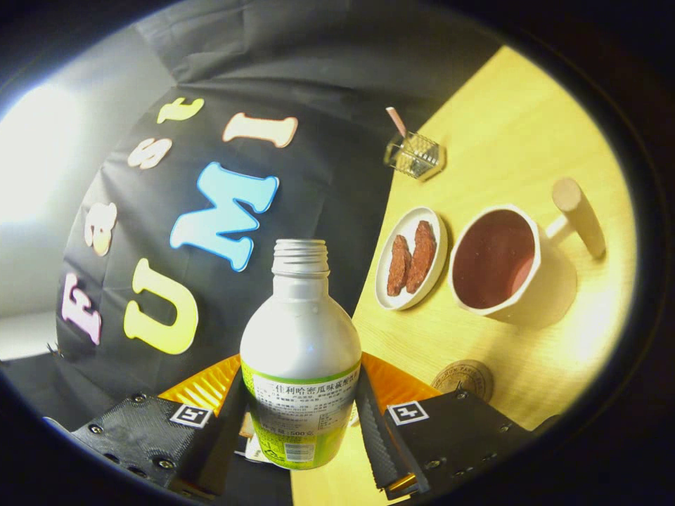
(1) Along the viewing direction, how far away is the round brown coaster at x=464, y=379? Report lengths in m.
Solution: 0.162 m
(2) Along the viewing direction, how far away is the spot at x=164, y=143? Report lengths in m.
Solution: 0.628 m
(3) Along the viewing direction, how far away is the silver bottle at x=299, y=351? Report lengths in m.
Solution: 0.089 m
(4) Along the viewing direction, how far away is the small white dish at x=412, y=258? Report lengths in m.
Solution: 0.341 m
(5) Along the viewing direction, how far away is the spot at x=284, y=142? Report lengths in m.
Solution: 0.687 m
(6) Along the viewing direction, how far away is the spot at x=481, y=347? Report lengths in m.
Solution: 0.169 m
